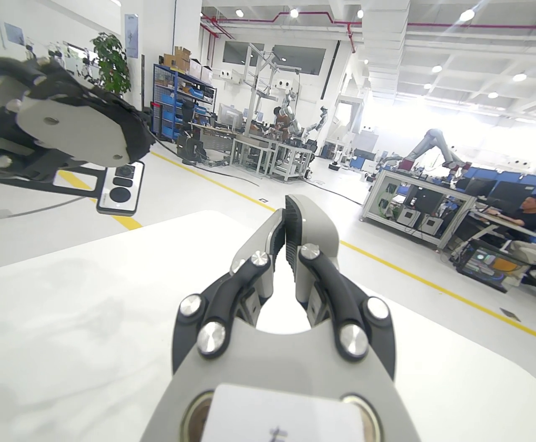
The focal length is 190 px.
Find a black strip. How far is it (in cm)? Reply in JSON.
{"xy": [337, 40], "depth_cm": 545.7}
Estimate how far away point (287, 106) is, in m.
3.593
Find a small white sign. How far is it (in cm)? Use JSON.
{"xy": [243, 413], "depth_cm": 4.2}
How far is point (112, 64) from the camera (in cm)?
383.1
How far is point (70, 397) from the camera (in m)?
0.213
